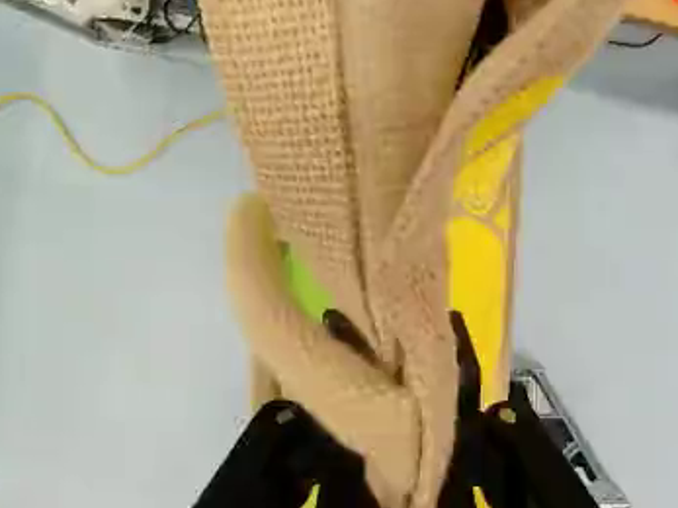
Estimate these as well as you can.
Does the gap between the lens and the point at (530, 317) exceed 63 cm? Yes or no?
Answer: Yes
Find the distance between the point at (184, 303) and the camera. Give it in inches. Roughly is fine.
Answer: It's 52 in away.
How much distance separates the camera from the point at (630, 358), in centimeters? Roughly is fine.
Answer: That's 110 cm.
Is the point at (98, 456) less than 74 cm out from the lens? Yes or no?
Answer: No
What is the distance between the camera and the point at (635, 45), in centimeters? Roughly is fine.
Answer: Maybe 99 cm.
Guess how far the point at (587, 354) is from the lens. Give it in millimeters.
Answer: Maybe 1123 mm.
